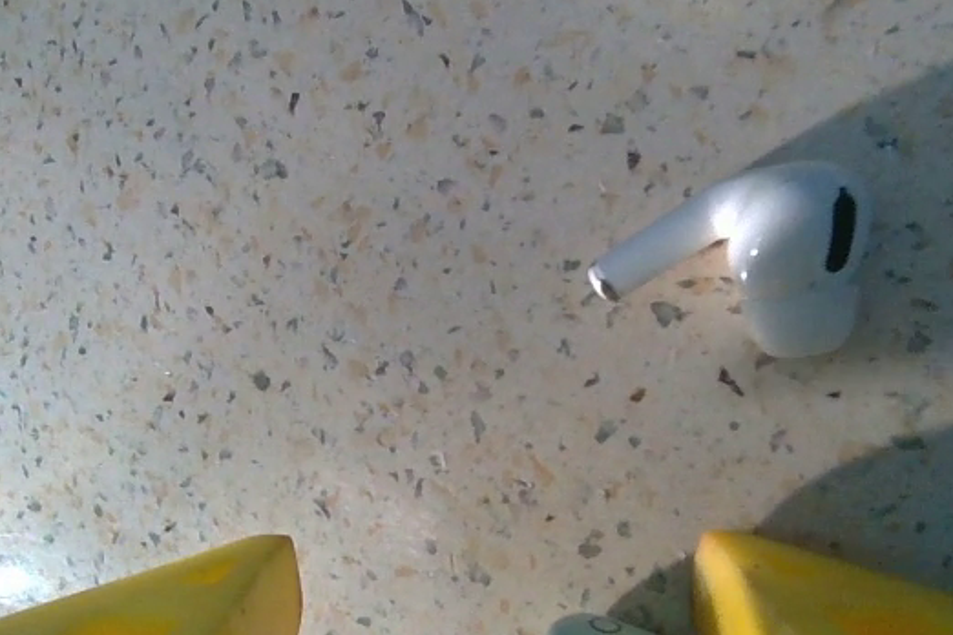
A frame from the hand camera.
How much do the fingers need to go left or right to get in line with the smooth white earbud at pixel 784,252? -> 3.1 centimetres right
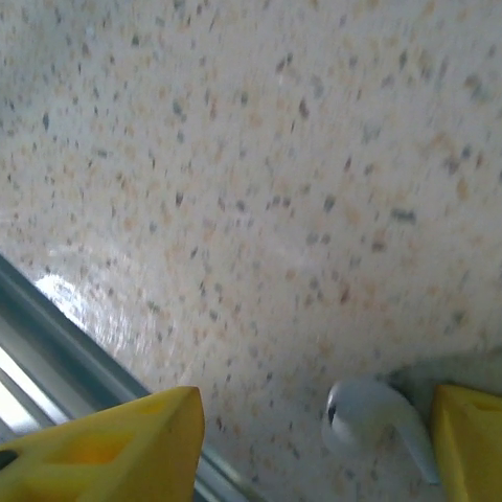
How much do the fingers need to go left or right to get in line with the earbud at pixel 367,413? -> 1.2 centimetres right
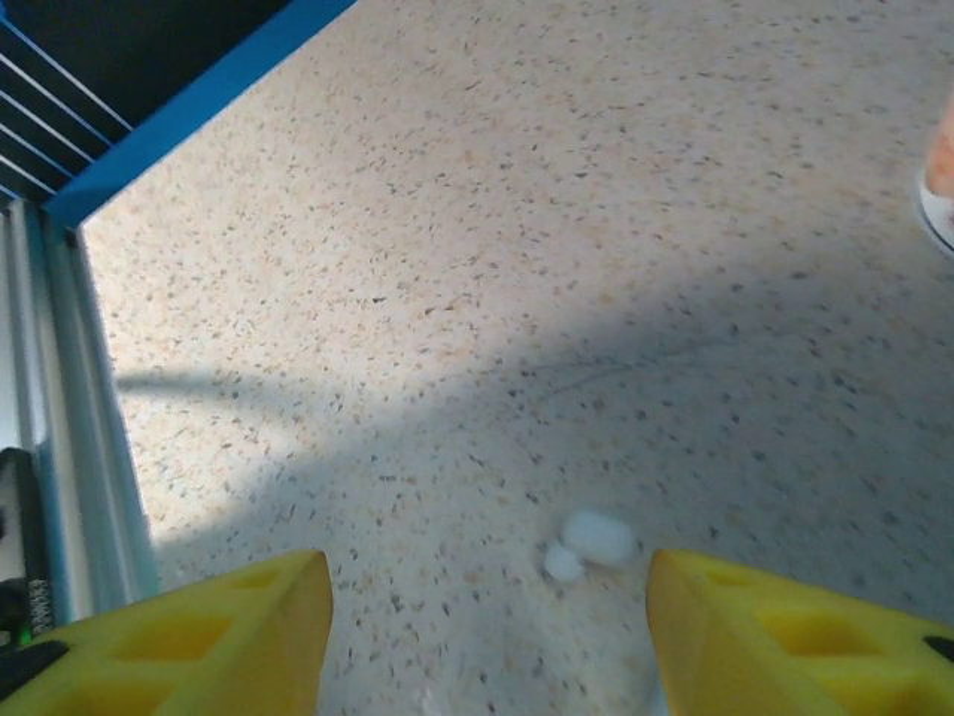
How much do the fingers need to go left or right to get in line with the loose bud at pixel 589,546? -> 3.0 centimetres right
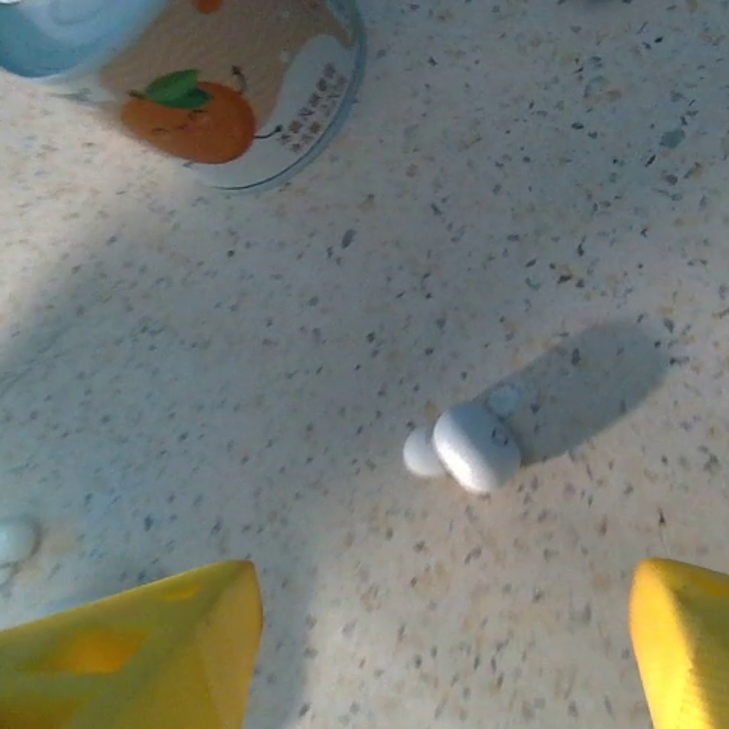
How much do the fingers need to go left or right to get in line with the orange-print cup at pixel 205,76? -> 5.5 centimetres left
